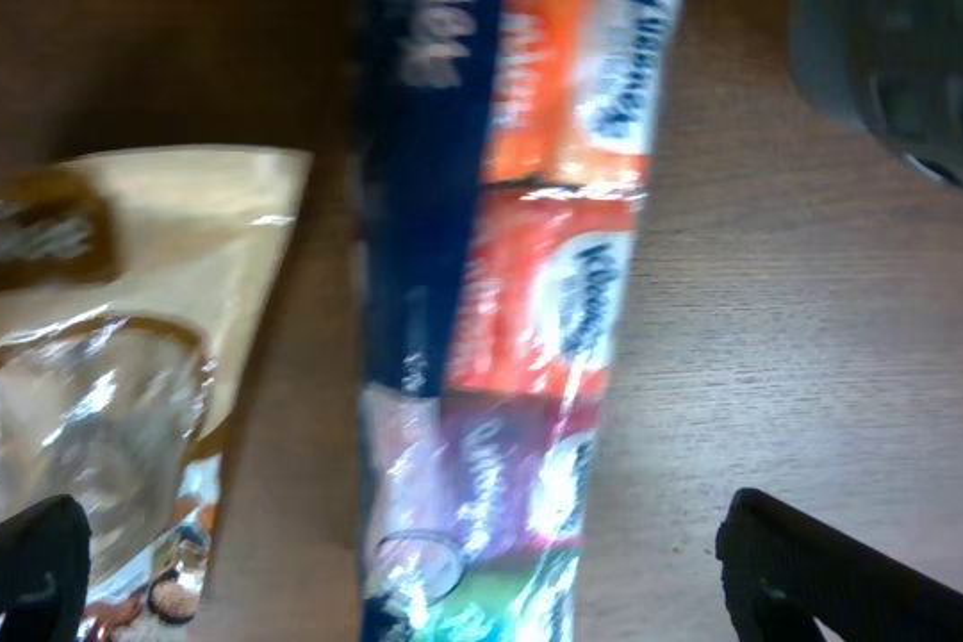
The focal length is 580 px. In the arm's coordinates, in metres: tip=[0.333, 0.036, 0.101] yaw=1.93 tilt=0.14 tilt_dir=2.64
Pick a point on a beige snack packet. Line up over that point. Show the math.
Beige snack packet: pixel (63, 295)
Going straight down, the gripper lands at: (405, 377)
Gap right in the picture ≈ -0.082 m
Gap up in the picture ≈ 0.021 m
Picture right, in the arm's axes = (cos(yaw), sin(yaw)) = (cos(1.93), sin(1.93)) = (-0.352, 0.936)
Picture up, in the arm's axes = (-sin(yaw), cos(yaw)) = (-0.936, -0.352)
Move = gap right × picture right + gap up × picture up = -0.082 × (-0.352, 0.936) + 0.021 × (-0.936, -0.352) = (0.009, -0.084) m
Target = tip + move = (0.333, 0.036) + (0.009, -0.084) = (0.342, -0.048) m
Length of the move = √(0.009² + (-0.084)²) = 0.084 m
Lined up before moving (within 0.02 m)? 0.084 ≥ 0.02, so no
